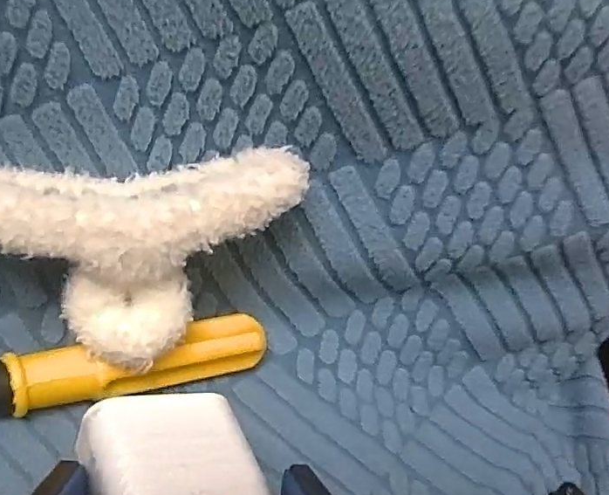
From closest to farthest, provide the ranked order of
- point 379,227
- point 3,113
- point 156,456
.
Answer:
point 156,456, point 3,113, point 379,227

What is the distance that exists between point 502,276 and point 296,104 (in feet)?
0.36

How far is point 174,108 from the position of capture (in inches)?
7.81

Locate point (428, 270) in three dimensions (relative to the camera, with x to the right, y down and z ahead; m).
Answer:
(0.047, 0.008, 0.244)

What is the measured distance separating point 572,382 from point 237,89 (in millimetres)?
212

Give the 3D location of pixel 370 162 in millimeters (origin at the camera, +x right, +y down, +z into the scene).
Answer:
(23, -29, 223)

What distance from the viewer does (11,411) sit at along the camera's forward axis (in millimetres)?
176

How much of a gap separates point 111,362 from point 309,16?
0.12m

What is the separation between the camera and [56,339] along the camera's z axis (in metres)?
0.20

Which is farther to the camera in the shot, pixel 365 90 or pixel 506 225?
pixel 506 225

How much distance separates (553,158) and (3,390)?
0.20 metres

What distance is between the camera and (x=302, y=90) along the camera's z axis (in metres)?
0.20

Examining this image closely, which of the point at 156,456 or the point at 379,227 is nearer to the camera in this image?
the point at 156,456

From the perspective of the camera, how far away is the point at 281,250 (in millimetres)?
229

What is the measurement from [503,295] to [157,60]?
6.36 inches

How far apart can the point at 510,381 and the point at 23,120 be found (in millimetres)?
226

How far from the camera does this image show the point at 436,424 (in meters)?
0.26

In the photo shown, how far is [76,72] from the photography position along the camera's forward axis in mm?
183

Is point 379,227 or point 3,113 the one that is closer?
point 3,113

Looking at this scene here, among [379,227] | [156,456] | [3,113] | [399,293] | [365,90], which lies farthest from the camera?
[399,293]

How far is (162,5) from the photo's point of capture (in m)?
0.18

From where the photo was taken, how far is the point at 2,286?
193 millimetres

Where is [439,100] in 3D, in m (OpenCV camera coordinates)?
(0.045, -0.048, 0.210)
